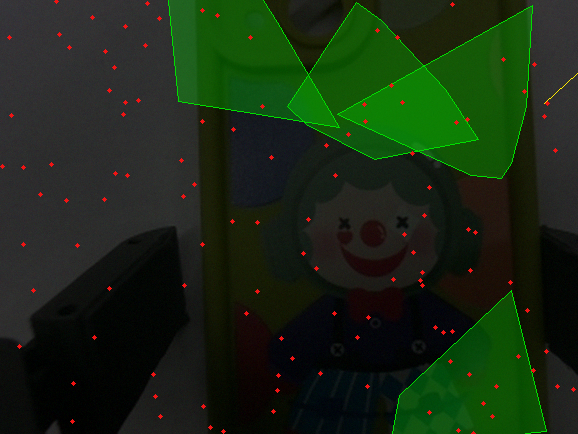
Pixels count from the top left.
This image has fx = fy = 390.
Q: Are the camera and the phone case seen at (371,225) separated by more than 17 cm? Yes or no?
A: no
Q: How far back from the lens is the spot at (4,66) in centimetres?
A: 11.1
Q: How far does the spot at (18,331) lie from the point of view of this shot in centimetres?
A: 10.7
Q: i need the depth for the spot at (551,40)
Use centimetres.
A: 9.9
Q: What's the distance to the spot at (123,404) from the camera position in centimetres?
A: 6.8
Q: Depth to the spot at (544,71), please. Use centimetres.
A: 9.9
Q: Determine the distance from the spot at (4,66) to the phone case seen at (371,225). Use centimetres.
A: 10.6
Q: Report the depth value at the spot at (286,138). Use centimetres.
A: 9.4
